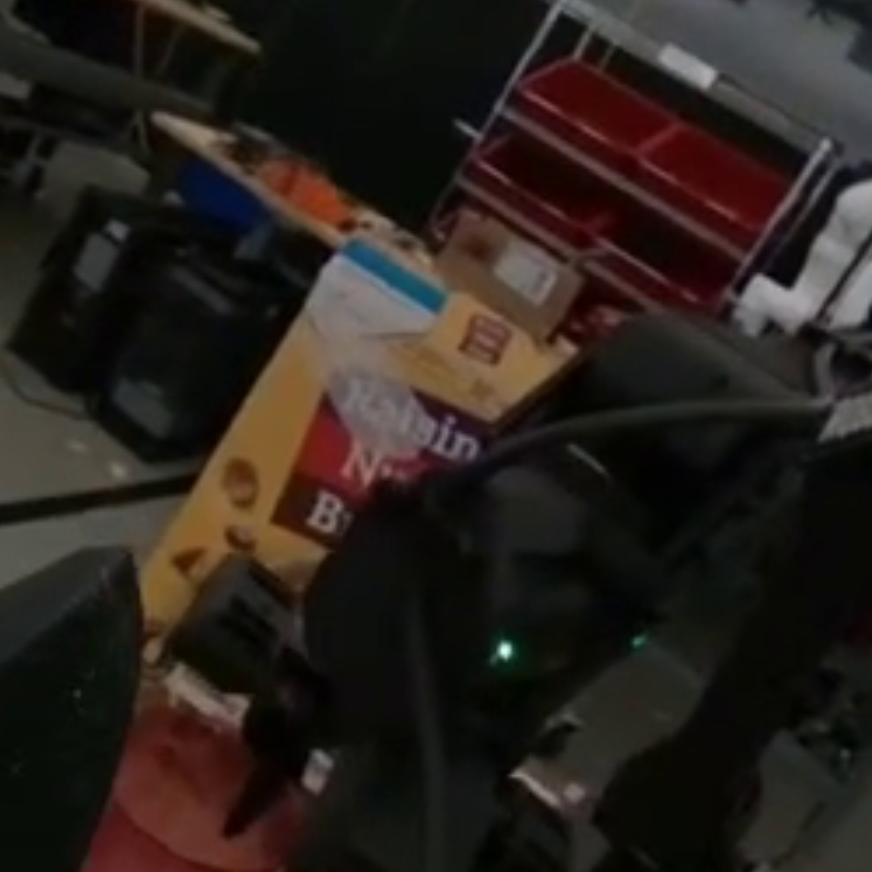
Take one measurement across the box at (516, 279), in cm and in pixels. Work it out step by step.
Physical span ≈ 37.7 cm
Edge pixels: (450, 238), (566, 310)
Span in pixels = √((566 − 450)² + (310 − 238)²) = 137 px
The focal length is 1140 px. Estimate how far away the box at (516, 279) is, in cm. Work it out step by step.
Depth = focal length × physical span / span in pixels = 1140 × 37.7 / 137 = 313.7 cm
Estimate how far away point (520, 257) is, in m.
3.133
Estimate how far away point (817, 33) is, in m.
4.673
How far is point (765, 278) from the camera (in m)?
2.846
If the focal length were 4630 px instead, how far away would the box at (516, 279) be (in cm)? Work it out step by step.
Depth = focal length × physical span / span in pixels = 4630 × 37.7 / 137 = 1274.1 cm
